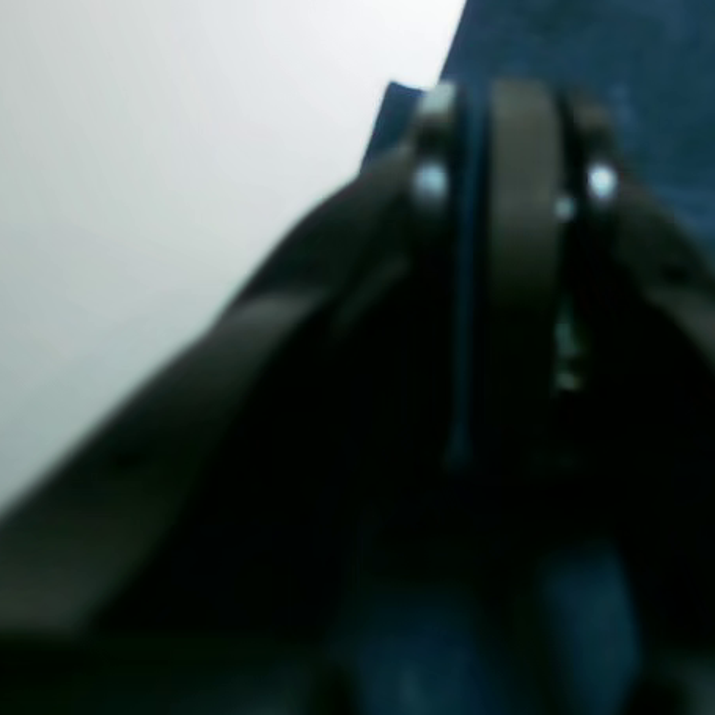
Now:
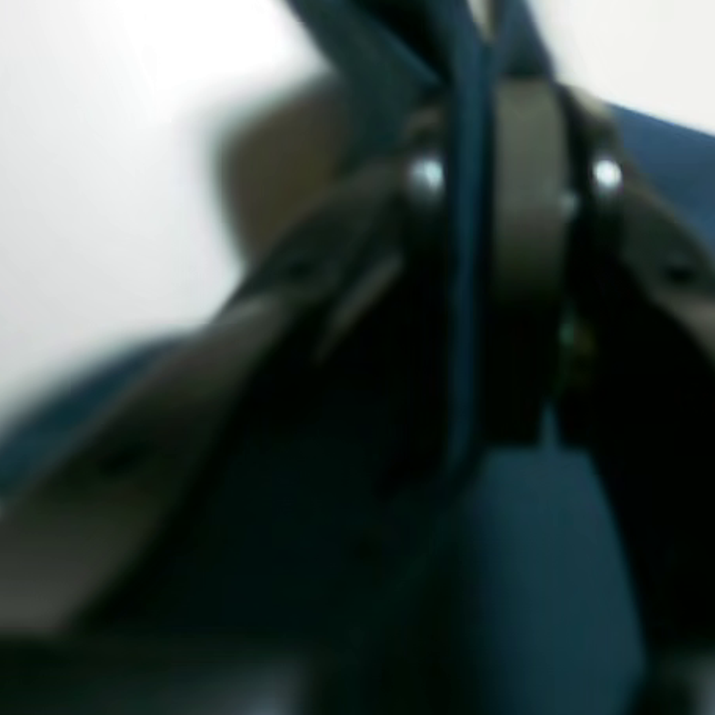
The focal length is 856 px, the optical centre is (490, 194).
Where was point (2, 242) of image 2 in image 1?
hidden
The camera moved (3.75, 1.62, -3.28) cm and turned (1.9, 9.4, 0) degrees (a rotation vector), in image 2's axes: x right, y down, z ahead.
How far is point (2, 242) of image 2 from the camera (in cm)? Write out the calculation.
Same point in image 1: hidden, so can't triangulate
Depth: about 18.0 cm
